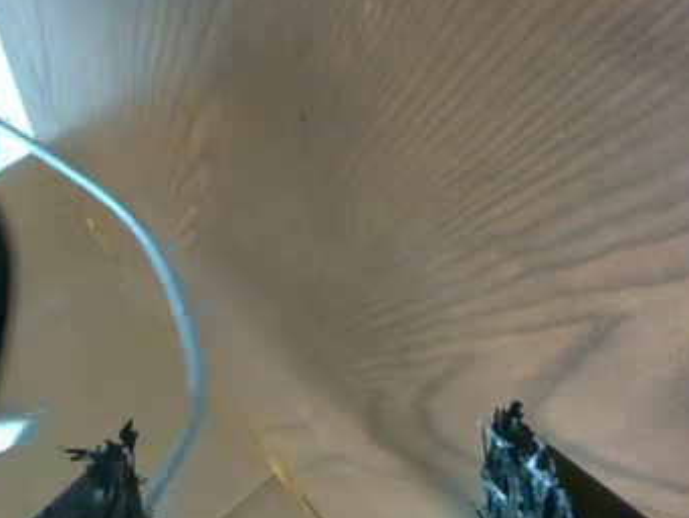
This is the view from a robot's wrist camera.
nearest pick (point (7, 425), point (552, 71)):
point (552, 71)
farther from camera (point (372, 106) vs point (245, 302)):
point (245, 302)
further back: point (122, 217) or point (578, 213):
point (122, 217)
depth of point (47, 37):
52.9 cm
